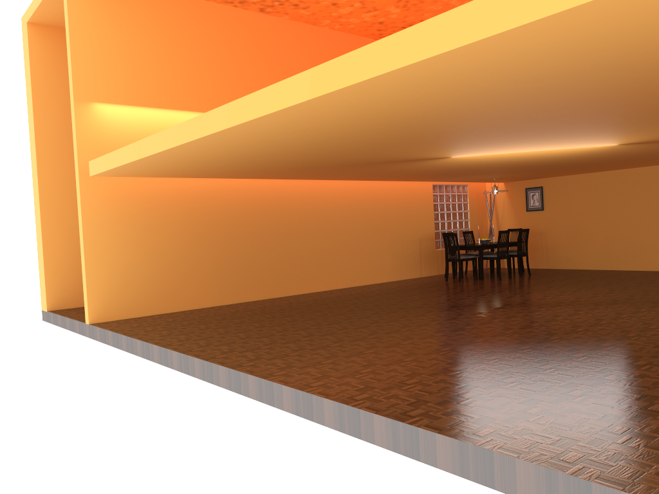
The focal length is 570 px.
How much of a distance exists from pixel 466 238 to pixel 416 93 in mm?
8479

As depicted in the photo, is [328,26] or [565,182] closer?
[328,26]

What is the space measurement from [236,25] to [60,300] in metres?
4.78

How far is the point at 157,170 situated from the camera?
617 cm

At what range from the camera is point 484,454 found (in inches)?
96.4

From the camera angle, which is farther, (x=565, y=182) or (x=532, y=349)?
(x=565, y=182)

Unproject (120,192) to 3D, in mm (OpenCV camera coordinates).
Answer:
(-2586, -671, 7045)

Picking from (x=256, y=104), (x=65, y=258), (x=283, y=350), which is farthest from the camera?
(x=65, y=258)

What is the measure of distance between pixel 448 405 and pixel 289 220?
5.88 m

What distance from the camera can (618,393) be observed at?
3.09 m

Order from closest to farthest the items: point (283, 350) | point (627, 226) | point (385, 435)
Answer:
point (385, 435), point (283, 350), point (627, 226)

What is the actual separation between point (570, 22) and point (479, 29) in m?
0.34

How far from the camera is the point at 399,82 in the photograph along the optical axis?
2.95 meters

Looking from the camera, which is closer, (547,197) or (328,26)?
(328,26)

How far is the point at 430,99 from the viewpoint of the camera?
3.40m

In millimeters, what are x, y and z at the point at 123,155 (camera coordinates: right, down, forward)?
(-2001, -886, 5553)

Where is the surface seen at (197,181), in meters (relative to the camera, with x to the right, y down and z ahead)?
(-1.78, -0.89, 7.70)

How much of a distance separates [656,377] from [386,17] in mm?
7050

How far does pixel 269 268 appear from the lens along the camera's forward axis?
8.42 meters

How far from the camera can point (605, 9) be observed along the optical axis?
6.78 ft

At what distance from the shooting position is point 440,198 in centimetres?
1089

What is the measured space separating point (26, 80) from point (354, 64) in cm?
740

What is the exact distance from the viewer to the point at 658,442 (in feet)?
7.90
